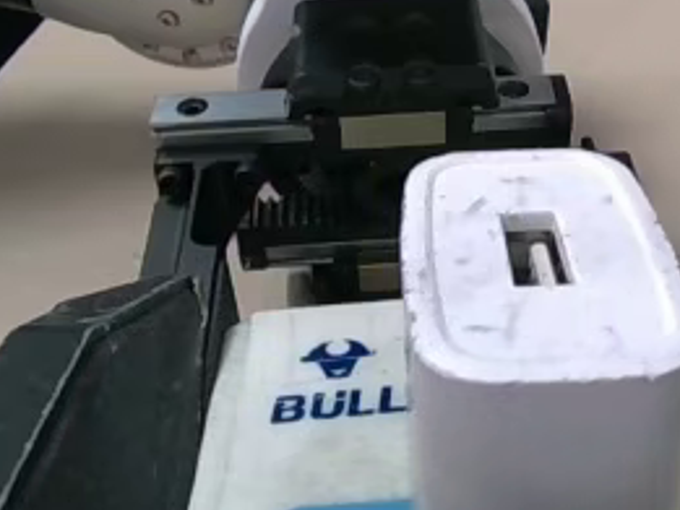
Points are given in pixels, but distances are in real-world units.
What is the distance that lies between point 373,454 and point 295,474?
11mm

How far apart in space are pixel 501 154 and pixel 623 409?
3.6cm

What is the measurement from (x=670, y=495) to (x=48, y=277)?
20.4cm

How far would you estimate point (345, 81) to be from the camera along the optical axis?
0.181 meters

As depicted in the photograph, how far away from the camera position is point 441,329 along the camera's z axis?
8.0 centimetres

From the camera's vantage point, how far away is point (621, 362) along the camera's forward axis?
75 mm

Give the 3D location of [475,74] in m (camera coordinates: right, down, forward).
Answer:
(0.025, -0.033, 0.183)

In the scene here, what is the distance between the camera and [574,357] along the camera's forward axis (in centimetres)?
7.7

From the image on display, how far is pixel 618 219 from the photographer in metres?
0.089

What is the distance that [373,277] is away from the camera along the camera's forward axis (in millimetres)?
200

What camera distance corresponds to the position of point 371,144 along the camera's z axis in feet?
0.598

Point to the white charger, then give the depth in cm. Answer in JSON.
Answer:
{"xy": [548, 420], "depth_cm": 7.7}

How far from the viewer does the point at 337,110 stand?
0.179 m

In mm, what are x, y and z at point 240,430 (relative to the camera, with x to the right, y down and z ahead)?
(-14, 25, 149)

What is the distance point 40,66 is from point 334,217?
233 mm
